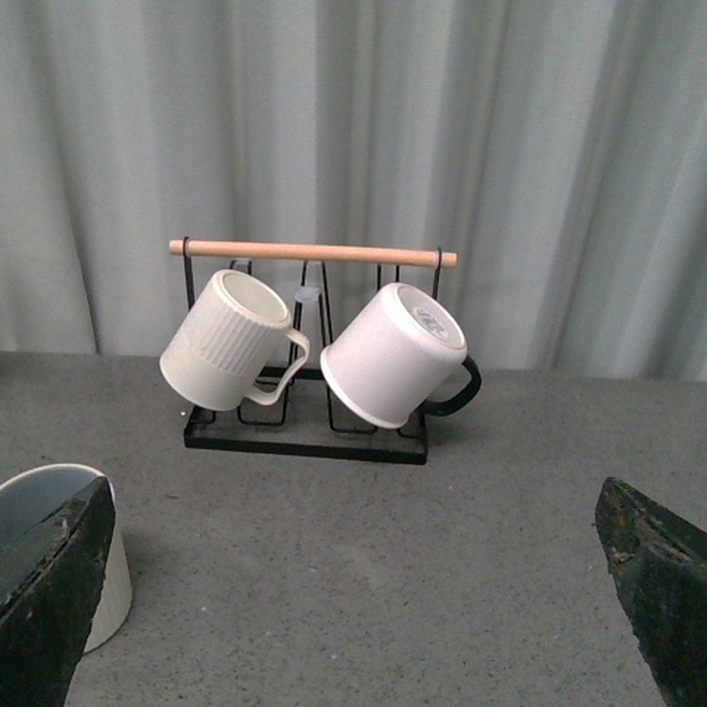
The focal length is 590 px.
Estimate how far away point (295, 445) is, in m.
0.540
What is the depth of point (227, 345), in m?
0.469
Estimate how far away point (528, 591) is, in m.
0.416
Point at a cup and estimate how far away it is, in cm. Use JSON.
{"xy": [214, 360], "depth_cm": 47.6}
